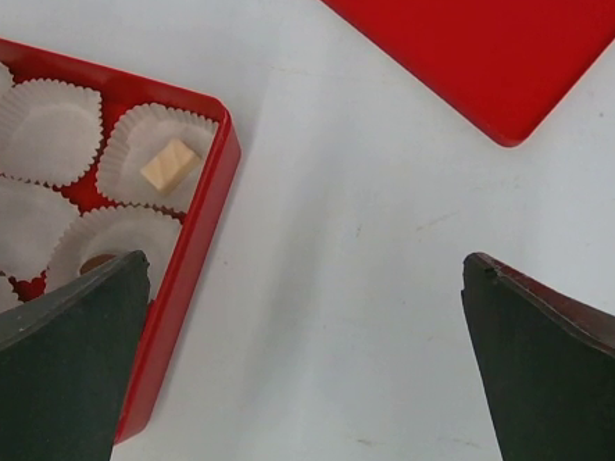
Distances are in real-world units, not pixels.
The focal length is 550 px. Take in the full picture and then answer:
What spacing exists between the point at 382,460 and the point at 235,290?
0.13 metres

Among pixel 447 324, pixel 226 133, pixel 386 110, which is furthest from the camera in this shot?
pixel 386 110

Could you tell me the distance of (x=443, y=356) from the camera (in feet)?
1.10

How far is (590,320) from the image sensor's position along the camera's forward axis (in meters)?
0.10

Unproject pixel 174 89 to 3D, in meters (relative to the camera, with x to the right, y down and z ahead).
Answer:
(-0.079, -0.084, 0.317)

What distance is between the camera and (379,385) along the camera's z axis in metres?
0.33

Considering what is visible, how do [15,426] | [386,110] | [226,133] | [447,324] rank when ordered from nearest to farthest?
[15,426], [226,133], [447,324], [386,110]

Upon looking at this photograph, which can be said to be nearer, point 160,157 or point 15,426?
point 15,426

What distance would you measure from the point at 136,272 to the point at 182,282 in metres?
0.18

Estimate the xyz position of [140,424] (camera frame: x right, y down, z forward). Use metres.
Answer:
(-0.095, 0.110, 0.313)

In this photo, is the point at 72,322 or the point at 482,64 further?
the point at 482,64

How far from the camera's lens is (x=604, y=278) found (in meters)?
0.35

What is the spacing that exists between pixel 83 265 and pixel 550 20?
36.3 centimetres

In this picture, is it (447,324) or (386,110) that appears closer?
(447,324)

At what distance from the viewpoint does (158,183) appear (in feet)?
1.12

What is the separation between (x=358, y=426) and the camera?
0.33m

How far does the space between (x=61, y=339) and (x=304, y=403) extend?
250 millimetres

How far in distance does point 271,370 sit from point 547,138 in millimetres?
240

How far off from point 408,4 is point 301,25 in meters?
0.08

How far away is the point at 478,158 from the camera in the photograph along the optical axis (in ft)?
1.19

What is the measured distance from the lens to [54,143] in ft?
1.14

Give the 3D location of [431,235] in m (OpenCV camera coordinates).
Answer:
(0.080, 0.003, 0.352)

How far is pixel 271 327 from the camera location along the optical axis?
1.117 ft
